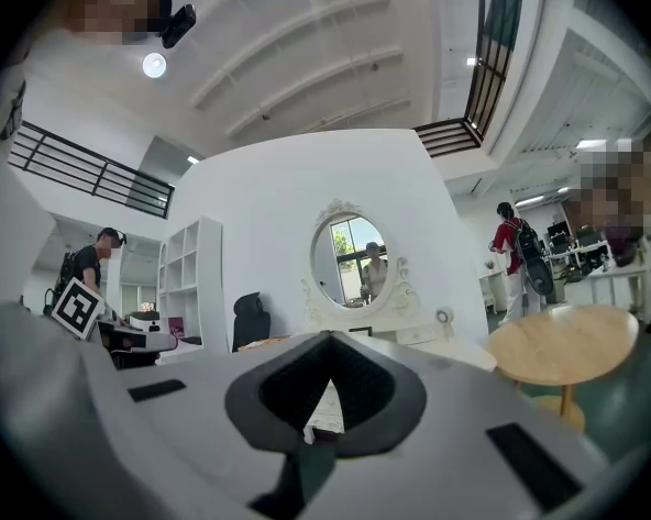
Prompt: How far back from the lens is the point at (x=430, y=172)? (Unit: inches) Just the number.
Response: 32.9

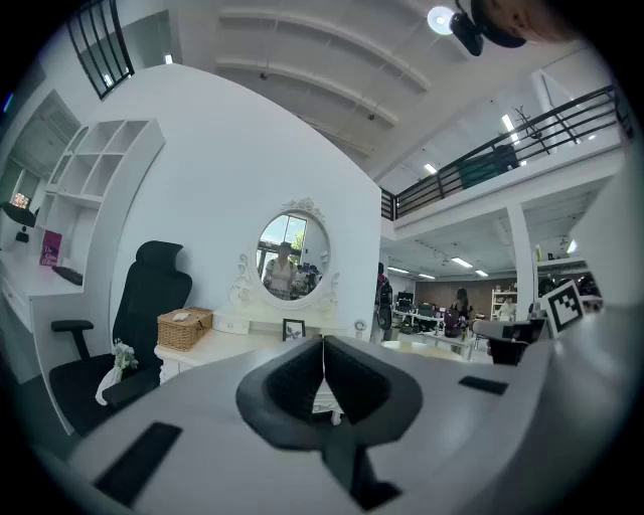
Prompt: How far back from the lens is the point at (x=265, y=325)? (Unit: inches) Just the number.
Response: 28.9

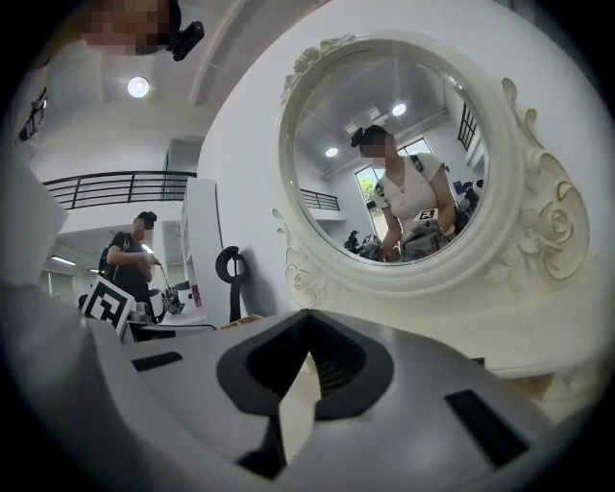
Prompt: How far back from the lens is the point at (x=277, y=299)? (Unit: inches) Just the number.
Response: 22.8

